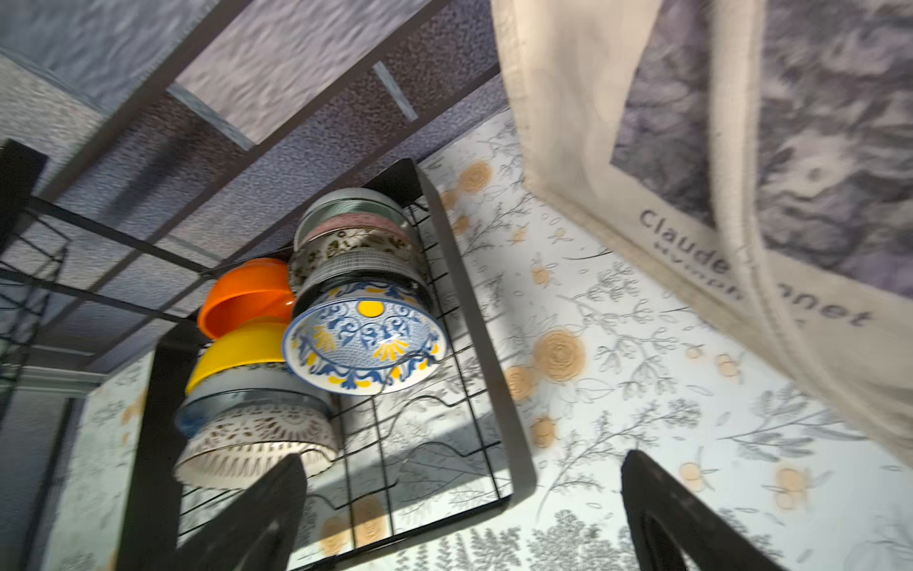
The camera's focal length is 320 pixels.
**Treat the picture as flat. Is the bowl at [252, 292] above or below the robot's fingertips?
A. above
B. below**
A. above

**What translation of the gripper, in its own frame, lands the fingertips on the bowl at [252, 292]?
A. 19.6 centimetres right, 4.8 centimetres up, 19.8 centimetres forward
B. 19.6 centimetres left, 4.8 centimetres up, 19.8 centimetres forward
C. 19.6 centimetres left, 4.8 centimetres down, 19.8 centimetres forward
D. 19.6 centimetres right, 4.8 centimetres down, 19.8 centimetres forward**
C. 19.6 centimetres left, 4.8 centimetres down, 19.8 centimetres forward

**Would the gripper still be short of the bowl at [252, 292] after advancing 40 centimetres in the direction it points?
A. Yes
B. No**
B. No

